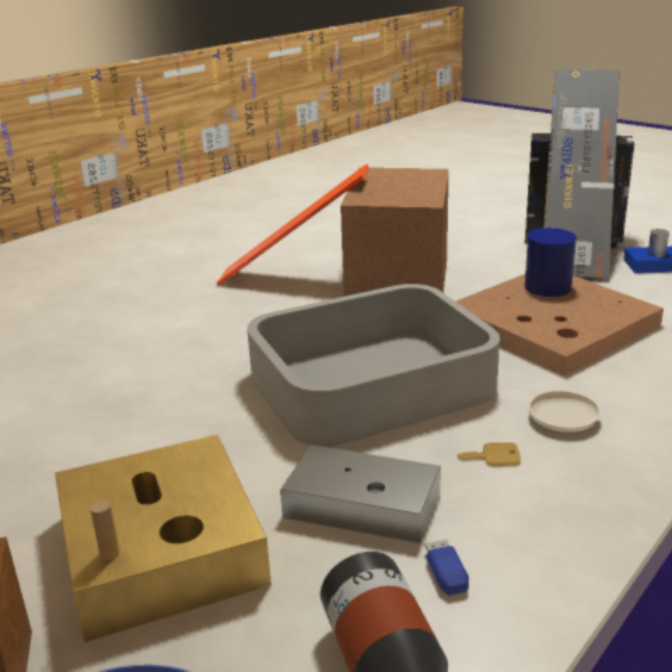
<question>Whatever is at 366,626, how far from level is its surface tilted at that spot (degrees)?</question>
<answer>32°.</answer>
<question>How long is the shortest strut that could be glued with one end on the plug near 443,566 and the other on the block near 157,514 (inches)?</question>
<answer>4 inches.</answer>
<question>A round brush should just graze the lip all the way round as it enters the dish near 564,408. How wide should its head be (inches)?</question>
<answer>2 inches.</answer>
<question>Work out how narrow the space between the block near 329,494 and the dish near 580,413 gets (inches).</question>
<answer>4 inches.</answer>
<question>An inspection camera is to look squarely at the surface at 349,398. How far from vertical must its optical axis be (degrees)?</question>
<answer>90°.</answer>
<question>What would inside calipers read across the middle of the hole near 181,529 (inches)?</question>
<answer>1 inch.</answer>
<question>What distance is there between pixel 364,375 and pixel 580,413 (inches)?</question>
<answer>7 inches.</answer>
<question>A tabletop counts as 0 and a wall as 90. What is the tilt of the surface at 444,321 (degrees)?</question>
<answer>90°.</answer>
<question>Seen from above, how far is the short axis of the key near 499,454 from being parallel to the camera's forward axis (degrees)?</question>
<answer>1°.</answer>
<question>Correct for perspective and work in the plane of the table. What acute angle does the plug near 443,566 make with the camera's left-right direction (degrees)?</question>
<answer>78°.</answer>
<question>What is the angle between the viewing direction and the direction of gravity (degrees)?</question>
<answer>63°.</answer>
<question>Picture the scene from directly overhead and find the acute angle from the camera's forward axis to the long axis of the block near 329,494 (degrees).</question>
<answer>69°.</answer>
